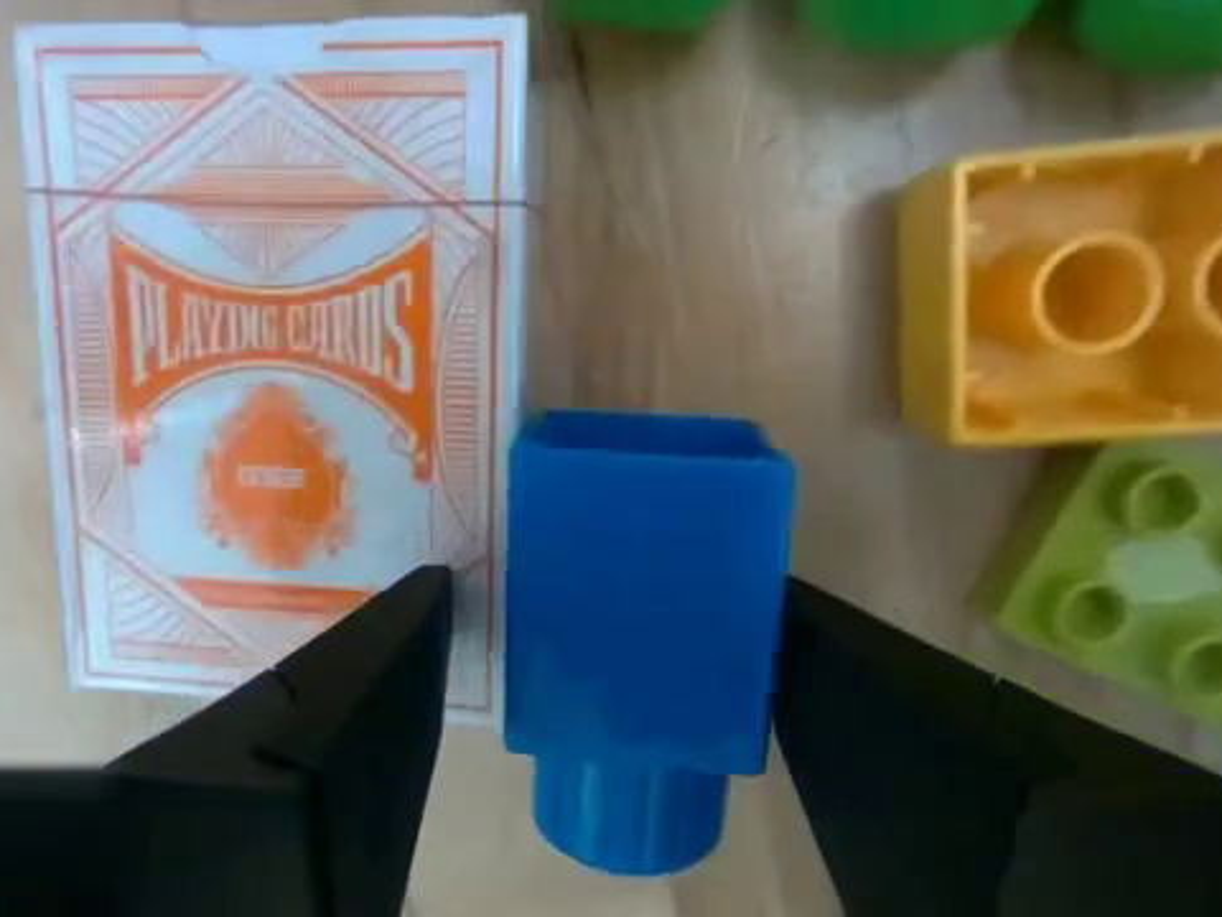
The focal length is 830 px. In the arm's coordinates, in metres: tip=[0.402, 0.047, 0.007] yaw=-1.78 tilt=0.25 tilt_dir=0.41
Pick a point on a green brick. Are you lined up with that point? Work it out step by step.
Green brick: pixel (1164, 576)
Going straight down, the gripper lands at: (608, 604)
Offset right in the image ≈ 0.071 m
Offset up in the image ≈ 0.005 m
Image right, in the arm's axes = (cos(yaw), sin(yaw)) = (cos(-1.78), sin(-1.78)) = (-0.208, -0.978)
Image up, in the arm's axes = (-sin(yaw), cos(yaw)) = (0.978, -0.208)
Move = offset right * image right + offset up * image up = 0.071 * (-0.208, -0.978) + 0.005 * (0.978, -0.208) = (-0.010, -0.070) m
New position = tip + move = (0.402, 0.047) + (-0.010, -0.070) = (0.392, -0.023) m
Distance to move = sqrt((-0.010)^2 + (-0.070)^2) = 0.071 m
Lined up (within 0.02 m)? 0.071 >= 0.02, so no
